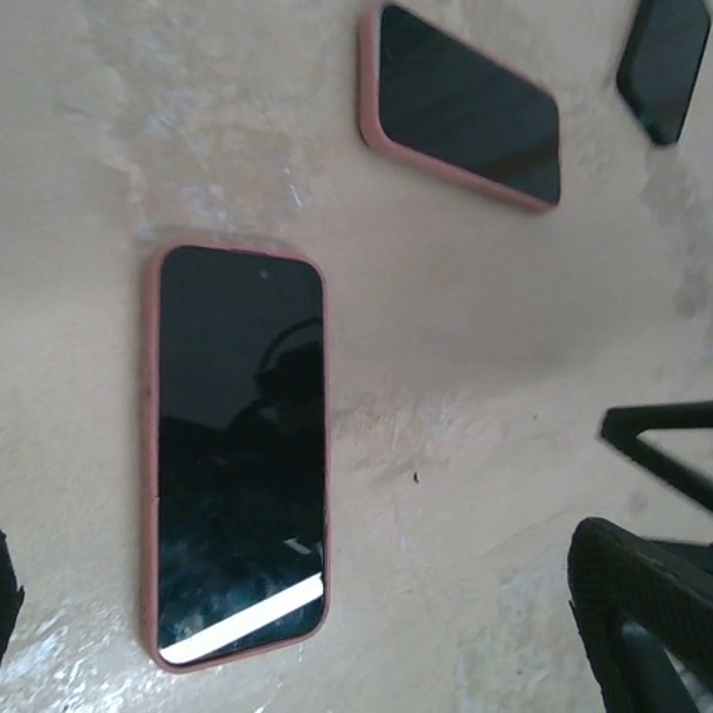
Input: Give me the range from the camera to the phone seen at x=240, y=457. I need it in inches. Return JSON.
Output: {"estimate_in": 8.4}
